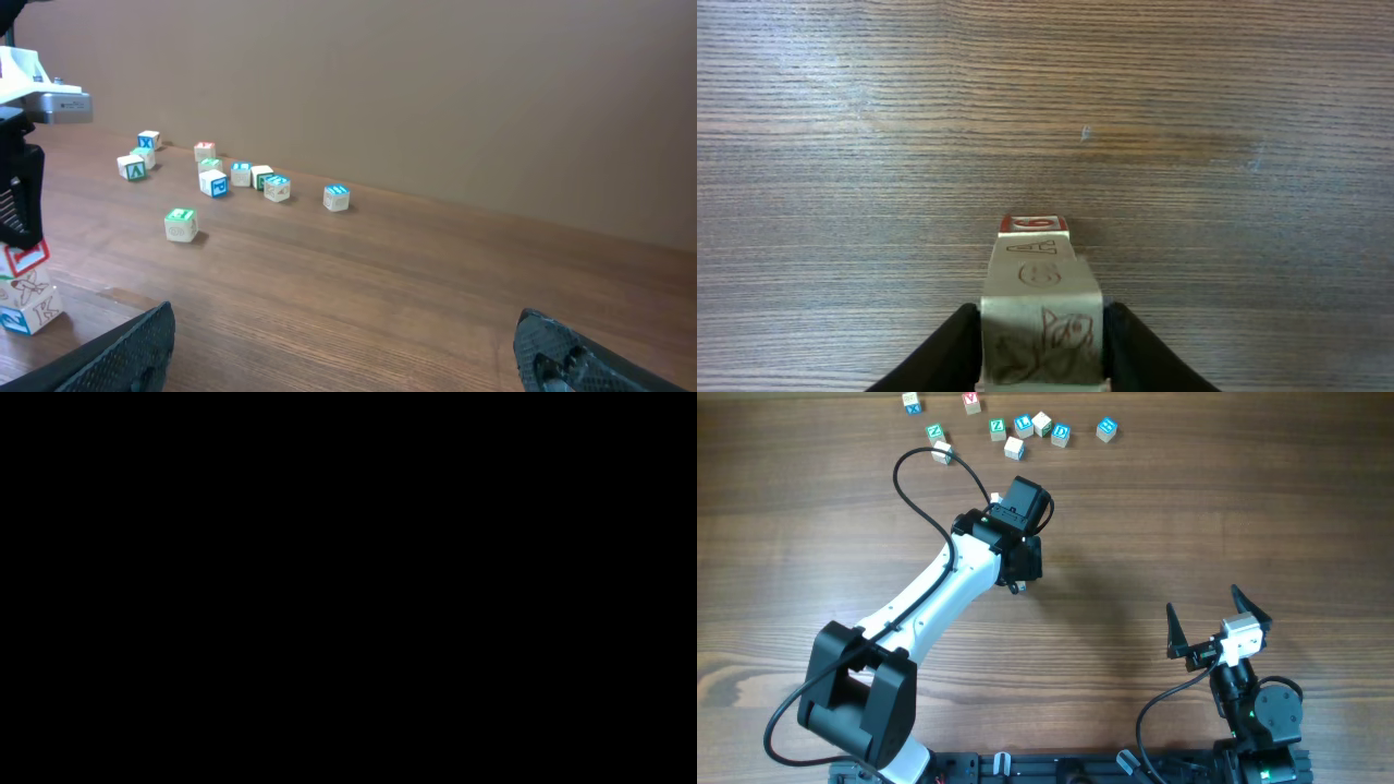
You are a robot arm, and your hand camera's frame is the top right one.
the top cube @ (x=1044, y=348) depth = 3 in
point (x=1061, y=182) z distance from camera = 7 in
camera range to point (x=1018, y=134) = 7 in
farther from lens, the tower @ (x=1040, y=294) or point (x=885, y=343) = Point (x=885, y=343)
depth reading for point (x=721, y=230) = 7 in
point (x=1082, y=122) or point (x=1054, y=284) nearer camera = Point (x=1054, y=284)
